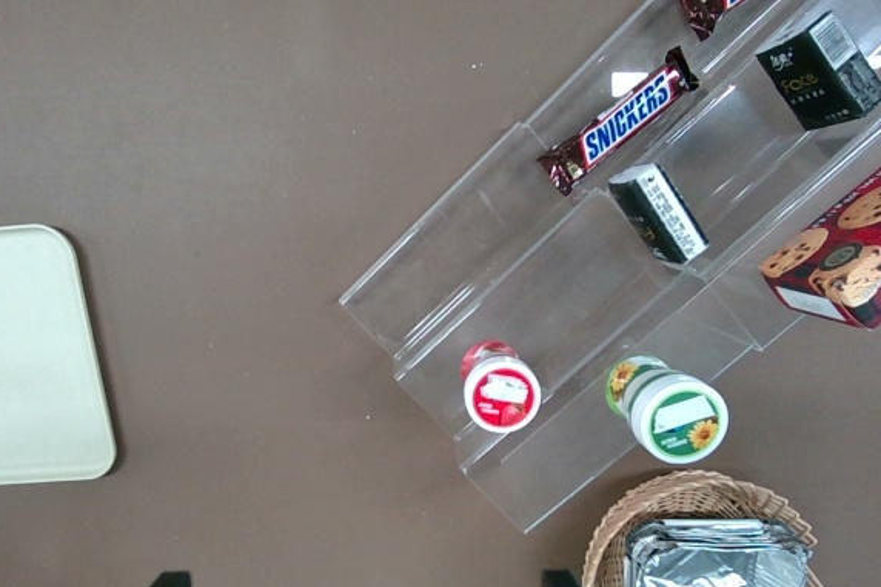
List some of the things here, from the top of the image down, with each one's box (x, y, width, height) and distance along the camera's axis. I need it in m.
- clear plastic bin: [340, 0, 462, 354]; 0.553 m
- chocolate candy bar: [538, 48, 160, 146]; 0.480 m
- black small box: [608, 163, 100, 100]; 0.418 m
- clear plastic bin: [461, 285, 292, 247]; 0.547 m
- white round object: [464, 356, 77, 77]; 0.386 m
- white round object: [628, 373, 101, 91]; 0.356 m

